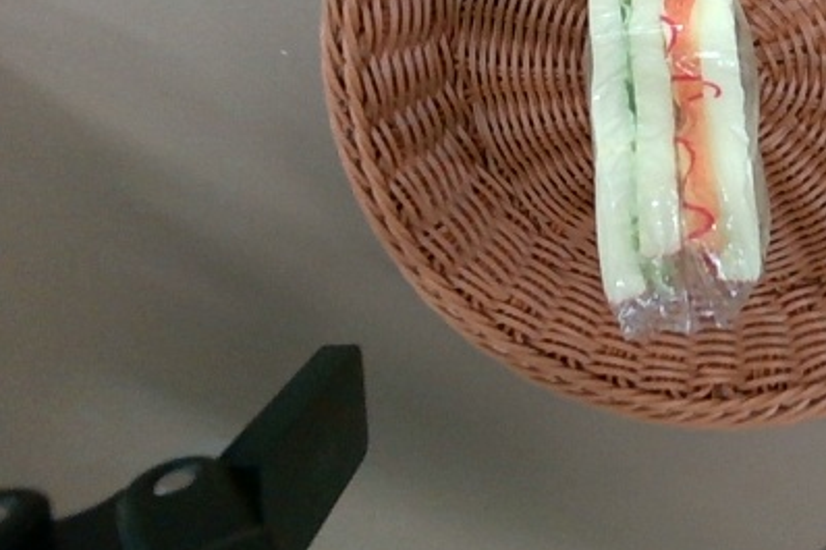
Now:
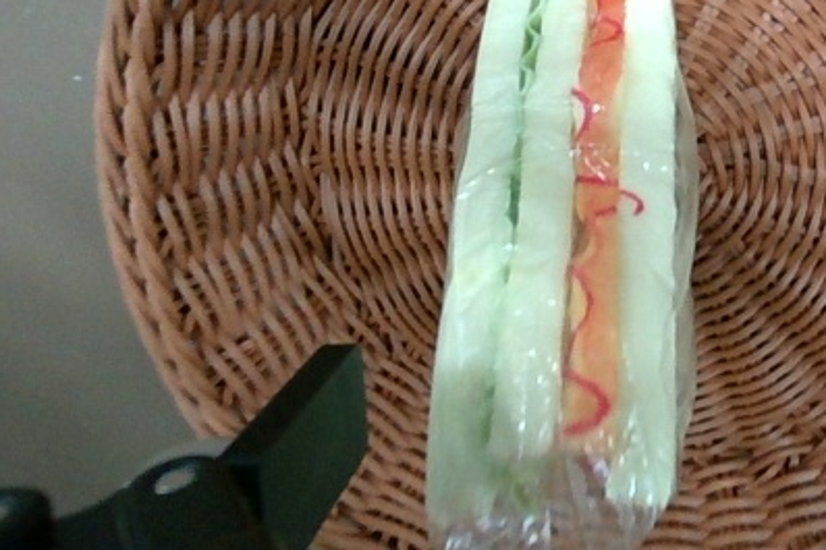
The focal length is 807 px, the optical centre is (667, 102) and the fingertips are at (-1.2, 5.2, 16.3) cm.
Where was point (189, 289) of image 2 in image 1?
[400, 192]
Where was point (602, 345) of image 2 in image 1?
[704, 182]
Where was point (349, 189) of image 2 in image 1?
[495, 111]
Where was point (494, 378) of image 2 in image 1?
[637, 210]
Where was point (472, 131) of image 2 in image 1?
[593, 54]
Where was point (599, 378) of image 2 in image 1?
[705, 204]
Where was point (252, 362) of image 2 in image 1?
[448, 241]
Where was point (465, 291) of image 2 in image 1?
[608, 159]
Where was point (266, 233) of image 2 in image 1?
[441, 149]
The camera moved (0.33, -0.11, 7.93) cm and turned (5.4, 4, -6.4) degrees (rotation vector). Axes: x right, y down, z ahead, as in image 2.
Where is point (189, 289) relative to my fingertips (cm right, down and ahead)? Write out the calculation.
In image 1: (400, 192)
Lens distortion: small
With the camera's turn undone = (400, 192) rotated by (-5.4, -4, 6.4) degrees = (319, 238)
Shift in x = 319 - 189 = 130 px
Pixels from centre = 319 - 667 = -348 px
Depth = (focal length * move right - pixels from centre * move ahead) / shift = (807 * 0.33 - (-348) * 7.93) / 130 = (266.31 - (-2759.64)) / 130 = 3025.95 / 130 = 23.3 cm
Right of the camera = (x - centre x) * depth / focal length = (189 - 667) * 23.3 / 807 = -13.8 cm
Down from the camera = (y - centre y) * depth / focal length = (289 - 102) * 23.3 / 807 = 5.4 cm
Offset = (right, down, depth) - fingertips = (-13.8, 5.4, 23.3) - (-1.2, 5.2, 16.3) = (-12.6, 0.2, 7.0) cm
Between the fingers? no
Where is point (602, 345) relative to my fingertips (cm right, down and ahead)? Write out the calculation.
In image 1: (704, 182)
Lens distortion: small
With the camera's turn undone = (704, 182) rotated by (-5.4, -4, 6.4) degrees = (634, 260)
Shift in y = 260 - 345 = -85 px
Pixels from centre = 260 - 102 = 158 px
Depth = (focal length * move down - pixels from centre * move ahead) / shift = (807 * (-0.11) - 158 * 7.93) / (-85) = (-88.77 - 1252.94) / (-85) = -1341.71 / (-85) = 15.8 cm
Right of the camera = (x - centre x) * depth / focal length = (602 - 667) * 15.8 / 807 = -1.3 cm
Down from the camera = (y - centre y) * depth / focal length = (345 - 102) * 15.8 / 807 = 4.8 cm
Offset = (right, down, depth) - fingertips = (-1.3, 4.8, 15.8) - (-1.2, 5.2, 16.3) = (-0.1, -0.4, -0.5) cm
Between the fingers? yes
